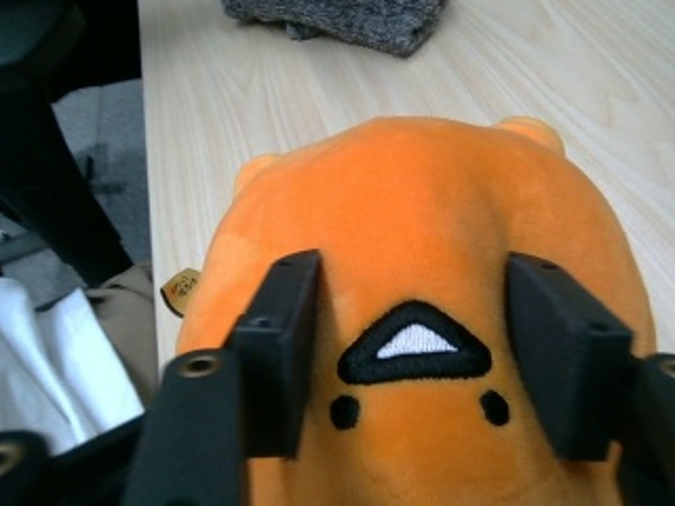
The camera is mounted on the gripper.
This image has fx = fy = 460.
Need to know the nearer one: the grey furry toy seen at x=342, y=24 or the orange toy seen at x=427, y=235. the orange toy
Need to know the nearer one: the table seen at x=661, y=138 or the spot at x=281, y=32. the table seen at x=661, y=138
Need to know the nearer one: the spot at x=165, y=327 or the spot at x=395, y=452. the spot at x=395, y=452
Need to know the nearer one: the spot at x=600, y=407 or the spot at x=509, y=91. the spot at x=600, y=407
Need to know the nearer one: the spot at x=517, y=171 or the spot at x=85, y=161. the spot at x=517, y=171
